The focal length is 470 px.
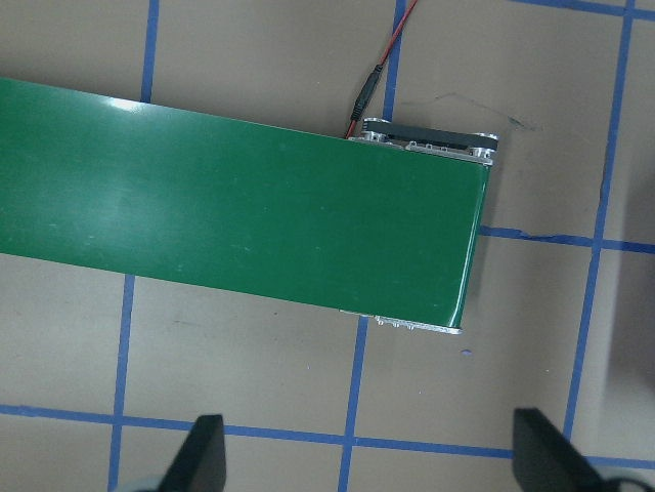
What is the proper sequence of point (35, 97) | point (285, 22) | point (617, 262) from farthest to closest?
point (617, 262) → point (285, 22) → point (35, 97)

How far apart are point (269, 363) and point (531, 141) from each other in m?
0.359

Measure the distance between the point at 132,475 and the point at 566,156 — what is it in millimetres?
570

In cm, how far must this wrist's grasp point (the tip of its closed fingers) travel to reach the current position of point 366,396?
36.3

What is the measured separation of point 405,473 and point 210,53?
0.485 m

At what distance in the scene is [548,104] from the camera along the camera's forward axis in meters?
0.490

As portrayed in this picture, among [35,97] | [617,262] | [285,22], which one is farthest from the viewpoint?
[617,262]

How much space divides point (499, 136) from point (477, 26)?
11.4cm

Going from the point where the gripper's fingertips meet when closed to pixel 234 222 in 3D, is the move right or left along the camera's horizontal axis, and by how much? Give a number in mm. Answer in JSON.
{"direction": "left", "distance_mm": 99}

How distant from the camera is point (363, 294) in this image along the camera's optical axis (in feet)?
1.413

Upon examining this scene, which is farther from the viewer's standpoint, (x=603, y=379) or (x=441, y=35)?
(x=603, y=379)

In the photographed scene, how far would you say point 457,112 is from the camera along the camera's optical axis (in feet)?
1.595

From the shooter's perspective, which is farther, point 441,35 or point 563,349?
point 563,349

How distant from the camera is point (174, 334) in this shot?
49.3 cm

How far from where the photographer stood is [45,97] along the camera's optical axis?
41.1 cm

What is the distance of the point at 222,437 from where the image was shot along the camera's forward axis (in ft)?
0.474

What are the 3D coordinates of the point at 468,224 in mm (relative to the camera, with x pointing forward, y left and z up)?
(430, -122, 16)

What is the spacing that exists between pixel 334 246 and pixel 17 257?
1.068ft

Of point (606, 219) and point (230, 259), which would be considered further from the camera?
point (606, 219)

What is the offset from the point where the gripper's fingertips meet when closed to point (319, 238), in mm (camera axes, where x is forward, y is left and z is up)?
(267, 23, 64)

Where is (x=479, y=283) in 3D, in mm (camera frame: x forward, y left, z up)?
(502, -155, -43)

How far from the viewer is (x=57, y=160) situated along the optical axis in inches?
16.34

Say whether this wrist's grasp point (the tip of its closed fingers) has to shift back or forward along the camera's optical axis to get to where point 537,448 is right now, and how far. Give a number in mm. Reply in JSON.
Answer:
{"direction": "back", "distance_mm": 33}

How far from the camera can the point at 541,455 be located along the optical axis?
124 mm

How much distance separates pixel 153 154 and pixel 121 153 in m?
0.028

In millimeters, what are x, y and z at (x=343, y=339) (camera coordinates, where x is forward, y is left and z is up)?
(500, -10, -102)

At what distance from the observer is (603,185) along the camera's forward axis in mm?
499
